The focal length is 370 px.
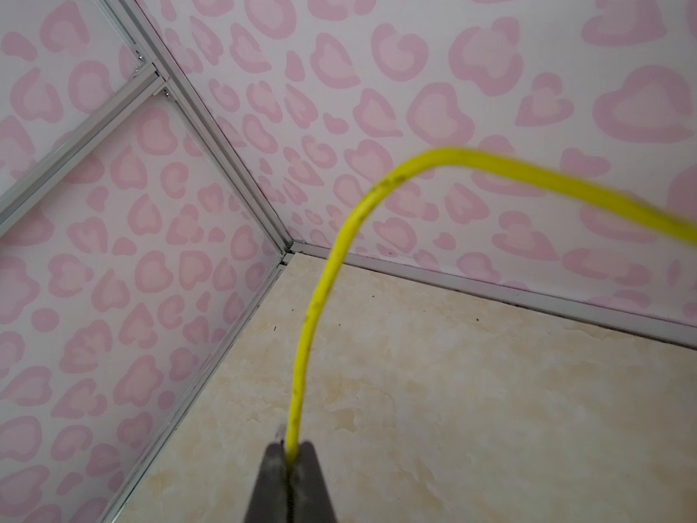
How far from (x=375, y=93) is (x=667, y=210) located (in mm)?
284

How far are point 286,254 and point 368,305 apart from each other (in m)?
0.271

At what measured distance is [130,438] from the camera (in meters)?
0.623

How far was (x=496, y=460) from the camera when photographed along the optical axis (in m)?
0.425

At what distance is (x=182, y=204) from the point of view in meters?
0.626

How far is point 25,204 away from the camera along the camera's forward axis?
41.6cm

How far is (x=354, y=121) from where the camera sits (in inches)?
18.51

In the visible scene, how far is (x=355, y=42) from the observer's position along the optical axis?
1.275 feet

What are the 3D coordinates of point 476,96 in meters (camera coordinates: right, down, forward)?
(0.117, -0.148, 0.376)

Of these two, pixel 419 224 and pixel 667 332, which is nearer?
pixel 667 332

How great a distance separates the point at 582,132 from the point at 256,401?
0.510 m

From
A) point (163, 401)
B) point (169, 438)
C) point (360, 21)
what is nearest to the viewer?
point (360, 21)

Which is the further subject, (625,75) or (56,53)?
(56,53)

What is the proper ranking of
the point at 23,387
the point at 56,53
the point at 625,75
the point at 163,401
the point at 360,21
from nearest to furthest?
the point at 625,75 < the point at 360,21 < the point at 56,53 < the point at 23,387 < the point at 163,401

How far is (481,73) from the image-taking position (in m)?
0.357

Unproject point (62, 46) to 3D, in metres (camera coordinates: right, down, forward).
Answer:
(-0.392, -0.276, 0.446)

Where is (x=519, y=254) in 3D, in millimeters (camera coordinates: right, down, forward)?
(206, -10, 505)

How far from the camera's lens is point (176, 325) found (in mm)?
658

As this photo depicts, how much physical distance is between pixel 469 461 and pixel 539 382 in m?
0.113

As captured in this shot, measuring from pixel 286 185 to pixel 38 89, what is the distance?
38.7cm

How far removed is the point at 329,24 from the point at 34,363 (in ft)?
1.930

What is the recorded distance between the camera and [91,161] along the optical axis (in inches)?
19.66

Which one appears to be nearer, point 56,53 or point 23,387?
point 56,53
